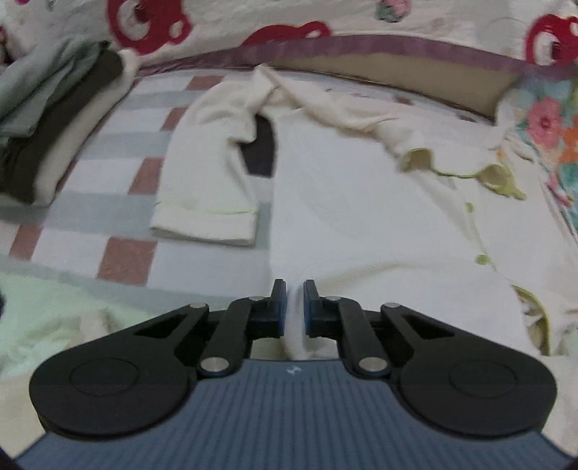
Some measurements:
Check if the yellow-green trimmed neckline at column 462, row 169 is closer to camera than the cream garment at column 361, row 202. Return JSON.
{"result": false}

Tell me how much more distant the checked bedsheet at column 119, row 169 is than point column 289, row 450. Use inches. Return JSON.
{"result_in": 11.6}

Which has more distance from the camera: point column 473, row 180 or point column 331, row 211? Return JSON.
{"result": "point column 473, row 180"}

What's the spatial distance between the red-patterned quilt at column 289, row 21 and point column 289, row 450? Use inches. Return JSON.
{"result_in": 23.9}

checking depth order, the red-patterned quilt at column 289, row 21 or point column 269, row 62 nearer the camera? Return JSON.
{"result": "red-patterned quilt at column 289, row 21"}

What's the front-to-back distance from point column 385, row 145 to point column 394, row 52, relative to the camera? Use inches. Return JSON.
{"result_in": 3.0}

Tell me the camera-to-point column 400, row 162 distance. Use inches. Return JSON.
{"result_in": 14.6}

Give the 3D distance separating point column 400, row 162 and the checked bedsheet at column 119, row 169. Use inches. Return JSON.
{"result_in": 16.3}

